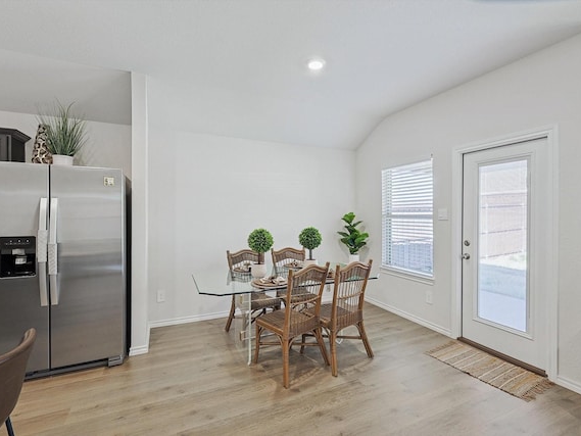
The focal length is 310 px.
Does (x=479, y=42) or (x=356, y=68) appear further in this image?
(x=356, y=68)

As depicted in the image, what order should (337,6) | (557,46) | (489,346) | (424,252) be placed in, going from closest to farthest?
(337,6) < (557,46) < (489,346) < (424,252)

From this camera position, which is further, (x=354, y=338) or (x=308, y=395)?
(x=354, y=338)

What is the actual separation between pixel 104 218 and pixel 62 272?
1.81ft

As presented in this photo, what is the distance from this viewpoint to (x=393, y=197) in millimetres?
4356

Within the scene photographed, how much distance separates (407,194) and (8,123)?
4.68 metres

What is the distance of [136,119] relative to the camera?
308cm

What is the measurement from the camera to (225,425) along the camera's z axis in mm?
2030

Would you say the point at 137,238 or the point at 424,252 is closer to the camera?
the point at 137,238

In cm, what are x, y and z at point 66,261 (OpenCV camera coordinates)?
(-192, 38, 269)

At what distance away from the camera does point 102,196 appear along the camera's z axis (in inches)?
111

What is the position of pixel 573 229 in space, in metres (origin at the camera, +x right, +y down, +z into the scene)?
(2.25, 0.09, 2.37)

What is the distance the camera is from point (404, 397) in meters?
2.31

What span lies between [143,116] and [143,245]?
1283mm

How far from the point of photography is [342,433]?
194 centimetres

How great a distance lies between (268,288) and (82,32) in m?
2.49

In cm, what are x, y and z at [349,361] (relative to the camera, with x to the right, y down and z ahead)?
(56, 135, 288)

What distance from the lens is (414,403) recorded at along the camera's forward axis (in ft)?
7.34

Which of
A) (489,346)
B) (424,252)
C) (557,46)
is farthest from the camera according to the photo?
(424,252)

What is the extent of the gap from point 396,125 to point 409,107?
0.99ft

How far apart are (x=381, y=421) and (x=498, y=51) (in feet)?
10.2

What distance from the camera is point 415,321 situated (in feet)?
12.7

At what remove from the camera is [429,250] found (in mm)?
3773
